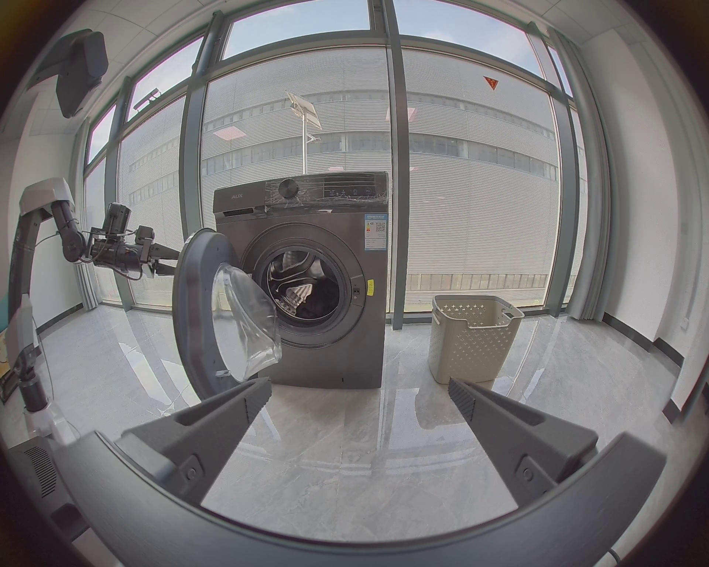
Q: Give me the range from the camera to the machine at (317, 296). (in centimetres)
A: About 68.5cm.
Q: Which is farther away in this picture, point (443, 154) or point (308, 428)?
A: Point (443, 154).
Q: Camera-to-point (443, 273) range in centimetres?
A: About 122.5cm.
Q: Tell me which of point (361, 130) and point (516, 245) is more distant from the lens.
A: Point (516, 245).
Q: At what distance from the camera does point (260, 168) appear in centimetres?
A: About 106.8cm.
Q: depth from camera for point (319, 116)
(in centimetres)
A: About 95.3cm.
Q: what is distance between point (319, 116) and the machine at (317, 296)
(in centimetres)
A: About 112.4cm.
